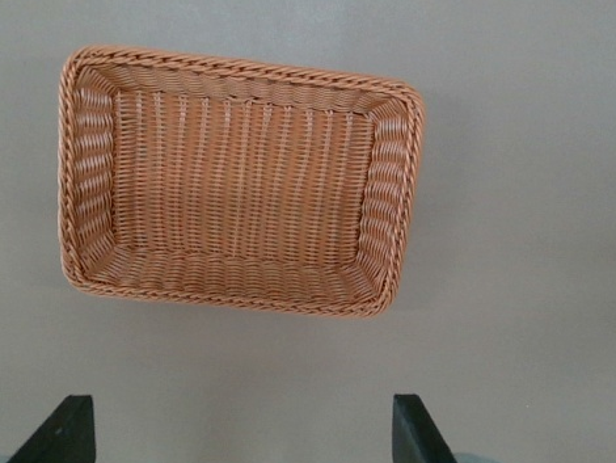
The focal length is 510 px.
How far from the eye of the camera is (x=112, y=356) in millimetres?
589

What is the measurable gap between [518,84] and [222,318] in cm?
41.7

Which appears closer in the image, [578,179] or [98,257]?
[98,257]

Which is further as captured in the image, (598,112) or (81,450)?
(598,112)

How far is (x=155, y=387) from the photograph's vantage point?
0.606 m

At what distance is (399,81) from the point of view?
478 millimetres

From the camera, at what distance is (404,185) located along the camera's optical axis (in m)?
0.506

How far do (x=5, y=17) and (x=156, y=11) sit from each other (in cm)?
15.0

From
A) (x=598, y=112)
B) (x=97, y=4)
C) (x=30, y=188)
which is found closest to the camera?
(x=97, y=4)

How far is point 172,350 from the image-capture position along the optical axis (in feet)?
1.952

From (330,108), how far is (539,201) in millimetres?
264

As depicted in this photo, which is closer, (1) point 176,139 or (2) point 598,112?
(1) point 176,139

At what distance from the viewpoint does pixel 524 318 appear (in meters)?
0.630

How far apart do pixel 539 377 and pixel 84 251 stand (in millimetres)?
560

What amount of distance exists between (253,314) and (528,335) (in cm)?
33.6

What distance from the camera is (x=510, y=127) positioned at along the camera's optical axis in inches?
22.21

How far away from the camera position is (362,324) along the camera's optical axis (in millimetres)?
610

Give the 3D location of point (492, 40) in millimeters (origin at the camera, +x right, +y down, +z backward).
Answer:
(192, -201, -536)

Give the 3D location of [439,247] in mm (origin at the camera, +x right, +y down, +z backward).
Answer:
(150, 18, -593)

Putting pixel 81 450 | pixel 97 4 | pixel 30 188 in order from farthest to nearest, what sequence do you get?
pixel 30 188
pixel 97 4
pixel 81 450

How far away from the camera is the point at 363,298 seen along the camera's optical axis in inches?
21.26

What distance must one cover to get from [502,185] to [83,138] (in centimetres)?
45.0

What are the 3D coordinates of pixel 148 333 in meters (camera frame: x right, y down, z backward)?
(-0.186, 0.119, -0.586)
